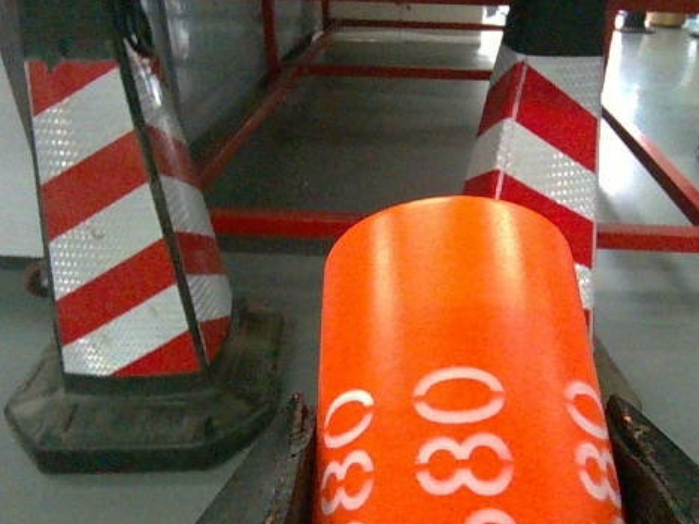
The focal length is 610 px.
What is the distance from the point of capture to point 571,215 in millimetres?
750

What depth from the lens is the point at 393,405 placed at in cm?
7.7

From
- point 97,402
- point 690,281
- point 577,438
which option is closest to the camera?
point 577,438

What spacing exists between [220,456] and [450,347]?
0.792m

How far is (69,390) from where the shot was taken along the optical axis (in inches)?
33.05

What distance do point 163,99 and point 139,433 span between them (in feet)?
1.391

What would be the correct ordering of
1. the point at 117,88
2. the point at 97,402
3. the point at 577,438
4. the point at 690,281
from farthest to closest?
the point at 690,281 → the point at 97,402 → the point at 117,88 → the point at 577,438

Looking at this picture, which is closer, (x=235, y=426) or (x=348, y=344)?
(x=348, y=344)

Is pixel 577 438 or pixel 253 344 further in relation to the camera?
pixel 253 344

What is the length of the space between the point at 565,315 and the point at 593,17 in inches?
27.26

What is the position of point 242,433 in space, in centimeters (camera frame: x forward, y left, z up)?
(81.7, 14.3, -23.2)

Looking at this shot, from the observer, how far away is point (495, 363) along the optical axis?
0.253 ft

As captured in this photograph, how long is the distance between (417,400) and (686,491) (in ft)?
0.111

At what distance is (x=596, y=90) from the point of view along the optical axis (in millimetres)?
698

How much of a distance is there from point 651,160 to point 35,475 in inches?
56.52

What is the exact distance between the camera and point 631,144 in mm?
1613

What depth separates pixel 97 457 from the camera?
78.8cm

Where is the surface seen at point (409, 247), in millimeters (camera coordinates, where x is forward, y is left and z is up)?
(85, -9, 2)

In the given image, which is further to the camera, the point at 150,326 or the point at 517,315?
the point at 150,326

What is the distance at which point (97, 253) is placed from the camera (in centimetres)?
75.8

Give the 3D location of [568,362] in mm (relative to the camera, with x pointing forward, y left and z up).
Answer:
(78, -29, -13)

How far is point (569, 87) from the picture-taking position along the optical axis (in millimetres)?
690

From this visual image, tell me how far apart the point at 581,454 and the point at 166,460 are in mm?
806
